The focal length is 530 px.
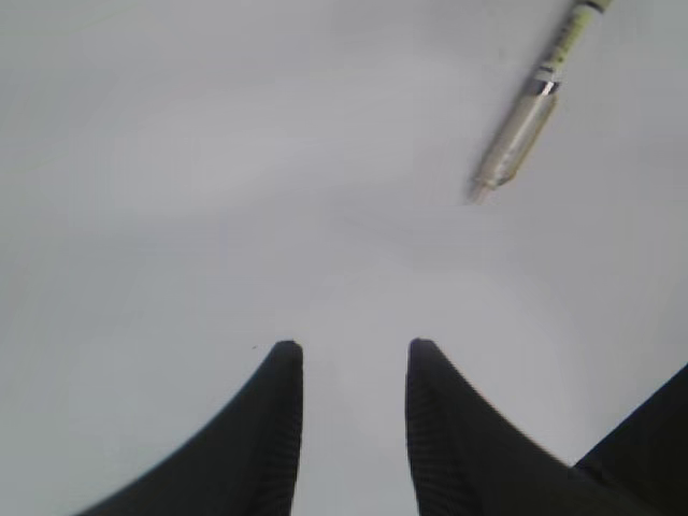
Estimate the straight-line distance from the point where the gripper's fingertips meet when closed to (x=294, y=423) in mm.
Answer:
21

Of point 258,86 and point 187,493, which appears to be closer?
point 187,493

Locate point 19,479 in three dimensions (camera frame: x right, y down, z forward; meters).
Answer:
(-0.172, 0.126, 0.281)

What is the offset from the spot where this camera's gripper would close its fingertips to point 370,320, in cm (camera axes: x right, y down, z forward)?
(1.1, 0.8, 14.3)

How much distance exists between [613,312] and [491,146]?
10.7cm

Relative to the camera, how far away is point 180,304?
25.7 centimetres

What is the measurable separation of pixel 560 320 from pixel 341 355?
0.112 m

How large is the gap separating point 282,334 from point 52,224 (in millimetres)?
118

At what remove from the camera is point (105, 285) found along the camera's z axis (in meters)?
0.253

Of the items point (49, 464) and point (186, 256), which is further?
point (49, 464)

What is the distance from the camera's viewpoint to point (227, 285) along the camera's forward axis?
0.255 meters

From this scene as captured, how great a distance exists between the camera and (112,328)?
259 millimetres

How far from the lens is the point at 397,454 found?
0.286 metres

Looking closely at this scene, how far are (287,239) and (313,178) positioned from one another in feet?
0.103

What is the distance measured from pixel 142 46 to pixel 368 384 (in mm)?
190

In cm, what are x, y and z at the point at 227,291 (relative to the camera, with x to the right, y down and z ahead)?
(-5.7, 2.5, 25.6)

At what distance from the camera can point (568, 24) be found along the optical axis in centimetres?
22.7

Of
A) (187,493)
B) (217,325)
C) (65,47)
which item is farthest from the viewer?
(217,325)

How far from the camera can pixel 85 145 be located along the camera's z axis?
0.235m

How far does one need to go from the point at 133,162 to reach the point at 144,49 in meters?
0.048

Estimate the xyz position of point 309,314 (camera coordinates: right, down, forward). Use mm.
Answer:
(-18, 36, 261)

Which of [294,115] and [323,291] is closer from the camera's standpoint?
[294,115]

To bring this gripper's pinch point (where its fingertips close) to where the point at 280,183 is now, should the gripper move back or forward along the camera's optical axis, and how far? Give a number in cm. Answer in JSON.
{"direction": "forward", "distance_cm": 12.2}

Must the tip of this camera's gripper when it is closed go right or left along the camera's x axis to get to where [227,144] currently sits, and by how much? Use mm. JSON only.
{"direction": "left", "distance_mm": 55}

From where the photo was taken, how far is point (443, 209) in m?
0.249

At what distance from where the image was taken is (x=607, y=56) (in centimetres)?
23.3

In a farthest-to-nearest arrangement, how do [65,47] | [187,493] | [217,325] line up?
[217,325], [65,47], [187,493]
